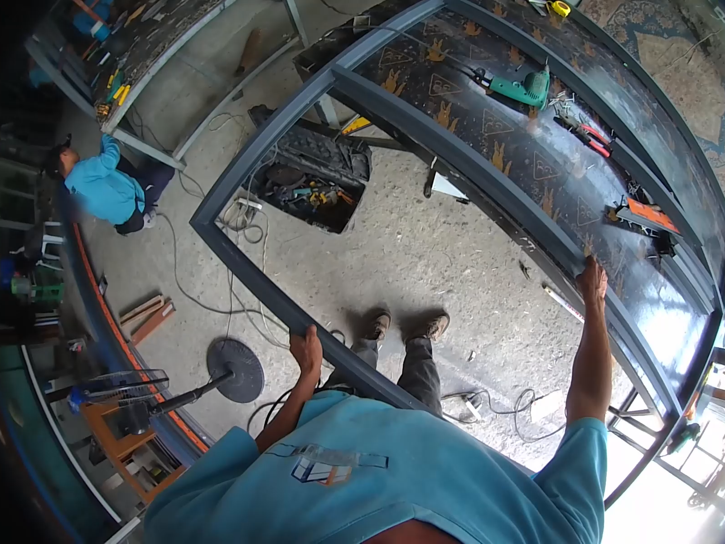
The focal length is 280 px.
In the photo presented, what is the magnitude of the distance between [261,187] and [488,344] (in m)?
1.413

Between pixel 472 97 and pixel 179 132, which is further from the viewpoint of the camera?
pixel 179 132

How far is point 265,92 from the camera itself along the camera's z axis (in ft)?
4.729

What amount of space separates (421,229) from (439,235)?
0.304ft

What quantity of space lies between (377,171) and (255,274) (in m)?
0.958

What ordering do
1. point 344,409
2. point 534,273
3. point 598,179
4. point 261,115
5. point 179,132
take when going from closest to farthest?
point 344,409
point 598,179
point 261,115
point 534,273
point 179,132

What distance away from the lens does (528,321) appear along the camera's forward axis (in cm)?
125.7

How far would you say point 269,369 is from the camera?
1.378 m

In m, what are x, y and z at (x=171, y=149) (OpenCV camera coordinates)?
(-1.293, -0.790, 1.390)

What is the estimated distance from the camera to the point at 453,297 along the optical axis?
1.297 metres

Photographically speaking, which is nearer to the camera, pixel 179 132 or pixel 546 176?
pixel 546 176

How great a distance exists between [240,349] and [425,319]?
39.19 inches

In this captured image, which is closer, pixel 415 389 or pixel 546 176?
pixel 546 176

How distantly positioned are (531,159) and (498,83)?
22.1 centimetres

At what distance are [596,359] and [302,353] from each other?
0.517 meters

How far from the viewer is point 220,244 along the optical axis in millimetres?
610

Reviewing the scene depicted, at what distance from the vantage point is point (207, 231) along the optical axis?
1.990 feet

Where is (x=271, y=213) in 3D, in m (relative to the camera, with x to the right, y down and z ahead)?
(-0.485, -0.304, 1.394)

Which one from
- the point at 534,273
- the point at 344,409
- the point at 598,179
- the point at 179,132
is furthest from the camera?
the point at 179,132

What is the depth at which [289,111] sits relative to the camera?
0.581 metres

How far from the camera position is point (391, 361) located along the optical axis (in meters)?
1.319

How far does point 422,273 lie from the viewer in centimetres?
132.2

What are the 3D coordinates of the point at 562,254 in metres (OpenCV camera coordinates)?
(0.469, -0.039, 0.531)
